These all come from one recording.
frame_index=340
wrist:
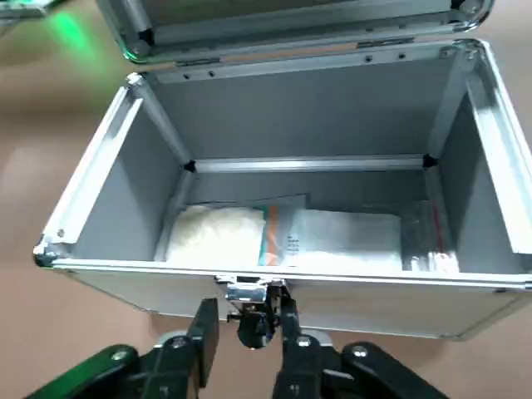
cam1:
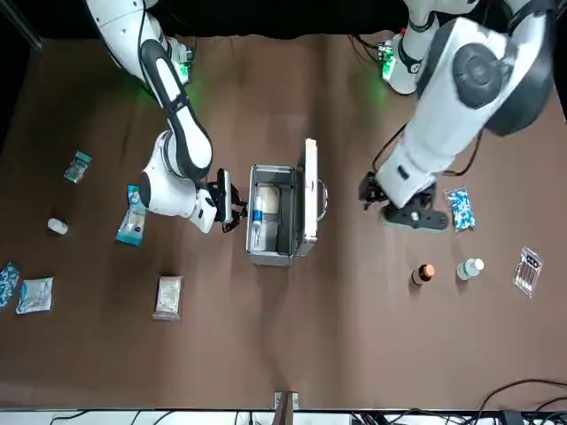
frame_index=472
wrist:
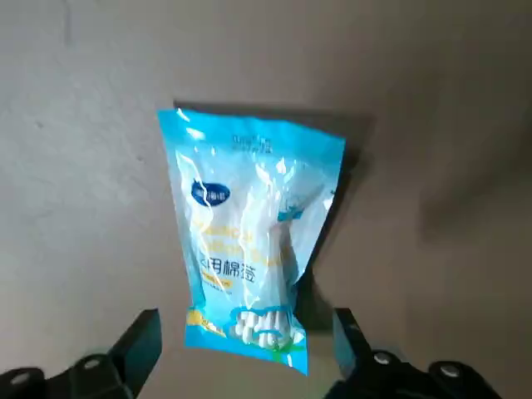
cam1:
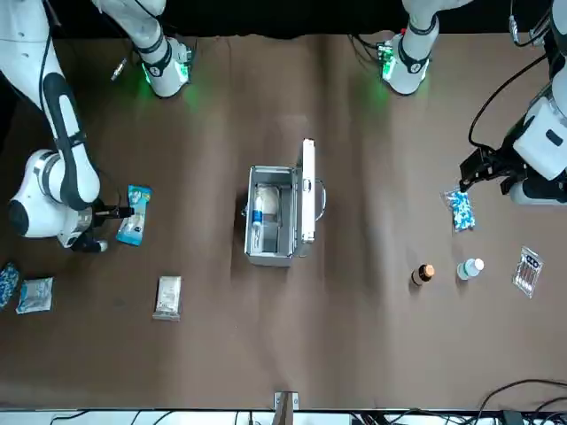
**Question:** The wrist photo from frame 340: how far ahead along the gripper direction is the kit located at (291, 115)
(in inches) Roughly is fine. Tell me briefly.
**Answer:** 5 in in the pointing direction.

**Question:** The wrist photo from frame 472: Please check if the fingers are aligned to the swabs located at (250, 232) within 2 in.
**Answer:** yes

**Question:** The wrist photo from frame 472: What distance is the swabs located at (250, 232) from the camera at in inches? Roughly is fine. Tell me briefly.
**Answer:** About 7 in.

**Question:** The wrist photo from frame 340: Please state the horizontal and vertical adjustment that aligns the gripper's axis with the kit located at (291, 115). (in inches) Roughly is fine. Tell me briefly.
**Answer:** That's 1 in to the right and 4 in up.

